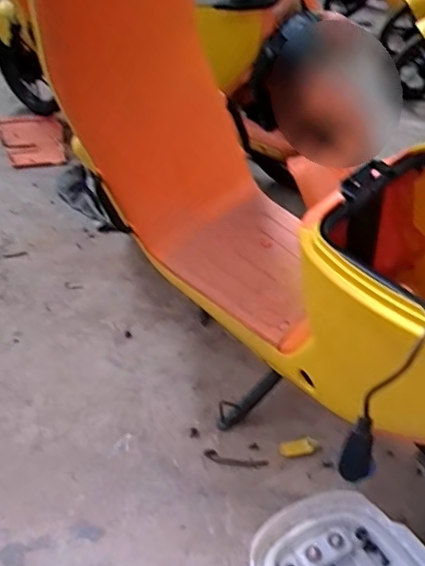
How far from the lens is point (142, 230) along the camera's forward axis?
3.634ft

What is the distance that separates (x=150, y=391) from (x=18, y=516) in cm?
33.7

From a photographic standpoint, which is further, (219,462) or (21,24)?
(21,24)

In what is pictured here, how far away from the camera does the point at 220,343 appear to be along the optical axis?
1226 millimetres

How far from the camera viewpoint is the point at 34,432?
98.5cm

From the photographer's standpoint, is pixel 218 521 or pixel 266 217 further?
pixel 266 217

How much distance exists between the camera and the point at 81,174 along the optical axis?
1.627 m

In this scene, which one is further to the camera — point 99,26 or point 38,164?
point 38,164

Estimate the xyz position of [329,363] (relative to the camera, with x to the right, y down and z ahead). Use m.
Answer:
(0.179, 0.124, 0.849)

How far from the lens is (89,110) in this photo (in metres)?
1.032

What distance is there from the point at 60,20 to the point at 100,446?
0.714 m

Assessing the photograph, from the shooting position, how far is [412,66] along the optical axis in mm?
2447

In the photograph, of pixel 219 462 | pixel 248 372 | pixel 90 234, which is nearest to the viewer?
pixel 219 462

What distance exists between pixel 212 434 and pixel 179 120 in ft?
1.985

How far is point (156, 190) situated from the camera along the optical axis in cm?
109.9

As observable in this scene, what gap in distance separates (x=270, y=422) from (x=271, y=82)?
3.481 ft

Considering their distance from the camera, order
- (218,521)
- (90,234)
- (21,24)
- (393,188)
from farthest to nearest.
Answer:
(21,24), (90,234), (218,521), (393,188)

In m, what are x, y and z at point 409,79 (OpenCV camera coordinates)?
(0.854, -0.885, 2.453)

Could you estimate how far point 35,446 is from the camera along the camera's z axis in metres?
0.959

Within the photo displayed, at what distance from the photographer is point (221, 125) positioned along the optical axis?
43.58 inches

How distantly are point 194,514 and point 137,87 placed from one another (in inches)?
30.24

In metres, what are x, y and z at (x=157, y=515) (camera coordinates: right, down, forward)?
(-0.089, 0.378, 0.896)

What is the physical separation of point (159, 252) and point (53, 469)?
1.499 feet
